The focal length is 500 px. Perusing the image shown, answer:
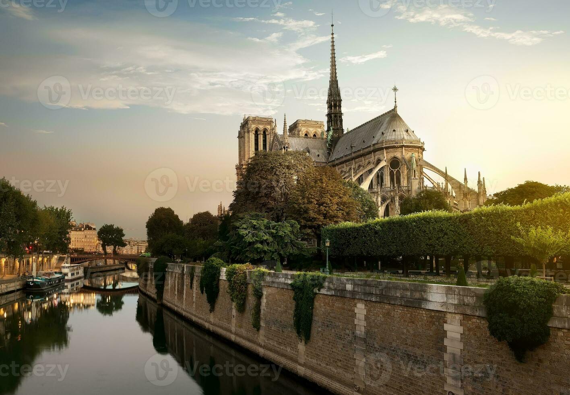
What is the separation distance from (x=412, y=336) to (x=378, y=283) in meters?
2.13

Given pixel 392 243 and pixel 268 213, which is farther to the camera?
pixel 268 213

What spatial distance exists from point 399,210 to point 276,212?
25295mm

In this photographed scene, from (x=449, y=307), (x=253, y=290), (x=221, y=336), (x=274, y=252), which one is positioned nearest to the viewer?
(x=449, y=307)

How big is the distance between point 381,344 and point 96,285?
222 ft

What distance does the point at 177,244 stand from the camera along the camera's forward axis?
7006 centimetres

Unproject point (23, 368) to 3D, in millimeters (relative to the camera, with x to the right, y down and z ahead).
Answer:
(-12523, 8153, 24125)

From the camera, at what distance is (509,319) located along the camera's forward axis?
11.3 meters

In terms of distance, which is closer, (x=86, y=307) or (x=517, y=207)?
(x=517, y=207)

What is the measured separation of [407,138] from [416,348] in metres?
68.3

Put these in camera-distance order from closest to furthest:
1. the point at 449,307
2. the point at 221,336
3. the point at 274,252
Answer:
the point at 449,307, the point at 221,336, the point at 274,252

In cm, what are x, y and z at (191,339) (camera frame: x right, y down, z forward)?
(-580, 881, 3142)

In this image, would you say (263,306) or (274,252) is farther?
(274,252)

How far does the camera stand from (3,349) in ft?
91.4

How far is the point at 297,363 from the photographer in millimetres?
20547

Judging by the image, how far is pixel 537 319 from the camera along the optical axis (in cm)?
1094

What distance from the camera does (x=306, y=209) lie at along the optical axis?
40.2m

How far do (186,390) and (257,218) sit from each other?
19.0 metres

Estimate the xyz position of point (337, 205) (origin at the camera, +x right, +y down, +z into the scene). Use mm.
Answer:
(4334, 653, 41938)

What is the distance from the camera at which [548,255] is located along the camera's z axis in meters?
21.6

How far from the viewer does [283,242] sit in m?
36.8

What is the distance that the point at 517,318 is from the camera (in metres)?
11.1

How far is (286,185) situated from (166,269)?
566 inches
